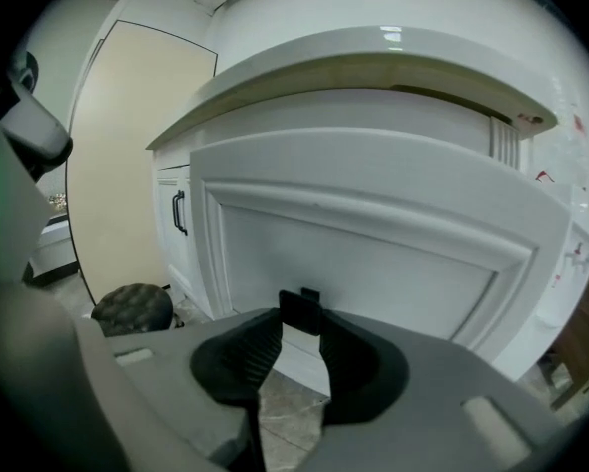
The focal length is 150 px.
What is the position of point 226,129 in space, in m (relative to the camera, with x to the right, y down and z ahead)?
(-0.122, -0.187, 0.222)

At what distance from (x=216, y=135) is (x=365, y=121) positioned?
10.16 inches

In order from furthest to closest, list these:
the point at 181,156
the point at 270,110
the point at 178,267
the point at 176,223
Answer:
the point at 178,267
the point at 176,223
the point at 181,156
the point at 270,110

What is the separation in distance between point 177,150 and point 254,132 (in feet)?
0.985

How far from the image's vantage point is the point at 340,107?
0.443 feet

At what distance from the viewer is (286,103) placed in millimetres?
162

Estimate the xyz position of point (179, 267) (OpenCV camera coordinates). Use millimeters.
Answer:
(-446, 121, 502)

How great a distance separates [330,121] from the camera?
14.6cm

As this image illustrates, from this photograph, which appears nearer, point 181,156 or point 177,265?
point 181,156

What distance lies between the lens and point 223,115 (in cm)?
21.7

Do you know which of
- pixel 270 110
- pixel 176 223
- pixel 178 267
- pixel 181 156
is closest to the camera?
pixel 270 110

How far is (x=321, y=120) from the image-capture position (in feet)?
0.491

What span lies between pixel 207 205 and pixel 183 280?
0.572 meters

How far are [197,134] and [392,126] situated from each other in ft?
1.203

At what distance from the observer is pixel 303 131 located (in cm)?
6.5

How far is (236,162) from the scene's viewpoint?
89 millimetres

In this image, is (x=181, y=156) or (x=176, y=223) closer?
(x=181, y=156)

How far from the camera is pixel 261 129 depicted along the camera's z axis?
0.190 metres

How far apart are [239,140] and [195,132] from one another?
0.315m

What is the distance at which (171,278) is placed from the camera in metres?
0.593

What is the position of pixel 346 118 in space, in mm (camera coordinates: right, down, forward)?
(57, -131, 136)

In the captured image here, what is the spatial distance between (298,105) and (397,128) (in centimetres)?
12.2

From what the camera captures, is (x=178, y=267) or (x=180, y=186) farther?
(x=178, y=267)
